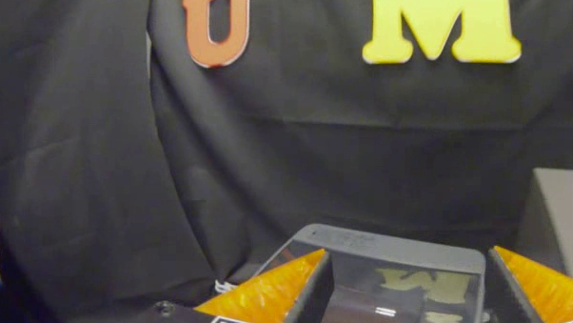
Prompt: Quick one: the spot at pixel (x=408, y=306) or the spot at pixel (x=178, y=276), which is farther out from the camera?
A) the spot at pixel (x=178, y=276)
B) the spot at pixel (x=408, y=306)
Response: A) the spot at pixel (x=178, y=276)

Prompt: How far would I have to move to get from the spot at pixel (x=505, y=57) to the spot at pixel (x=178, y=276) in a straight line?
A) 207.7 inches
B) 53.2 inches
C) 83.8 inches
D) 131.9 inches
Response: B) 53.2 inches

Prompt: The spot at pixel (x=395, y=249) vs the spot at pixel (x=163, y=70): is the first one farther from the camera?
A) Yes
B) No
Response: B) No

Prompt: The spot at pixel (x=509, y=260) is how far from the camera?
A) 4.3 inches
B) 7.0 inches
Response: A) 4.3 inches

Prompt: Find the distance between the spot at pixel (x=505, y=57) and the camera.
A) 9.5 inches
B) 35.8 inches
C) 18.4 inches
D) 4.9 inches
Response: C) 18.4 inches

Prompt: Let me check the distance from the spot at pixel (x=395, y=249) to the spot at pixel (x=408, y=306).
A) 4.7 inches
B) 1.4 inches
C) 2.6 inches
Response: A) 4.7 inches

Prompt: Say how far the spot at pixel (x=163, y=70) is from the spot at pixel (x=266, y=318).
A) 97.6 inches
B) 11.6 inches
C) 48.0 inches
D) 23.6 inches
Response: C) 48.0 inches

Prompt: How far away does the spot at pixel (x=266, y=318) sit from the point where this was shot?
A) 2.0 inches
B) 7.1 inches
C) 3.8 inches
D) 13.3 inches
Response: C) 3.8 inches

